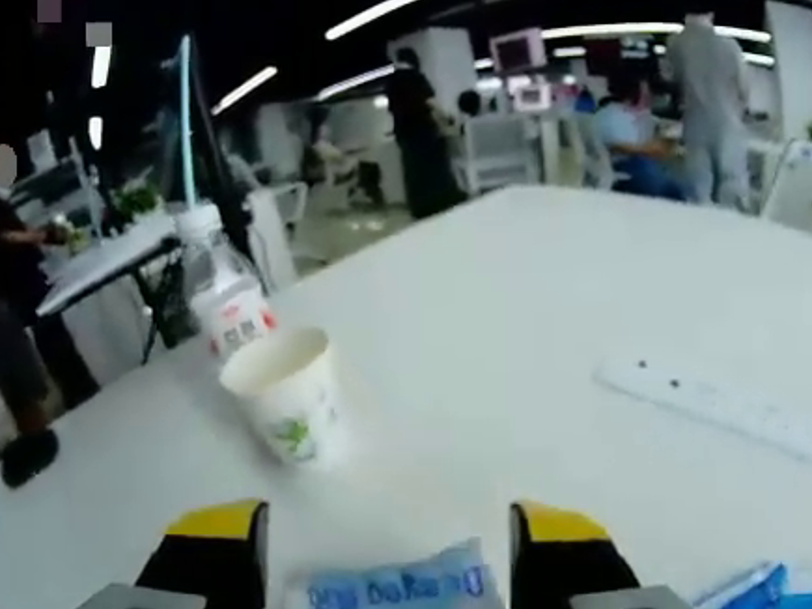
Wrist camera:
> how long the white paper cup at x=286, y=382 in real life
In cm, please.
9.4 cm
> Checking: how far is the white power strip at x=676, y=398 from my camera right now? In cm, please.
23.1 cm
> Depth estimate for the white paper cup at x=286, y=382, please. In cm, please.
21.6 cm
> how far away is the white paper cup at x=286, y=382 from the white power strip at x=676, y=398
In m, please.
0.272 m
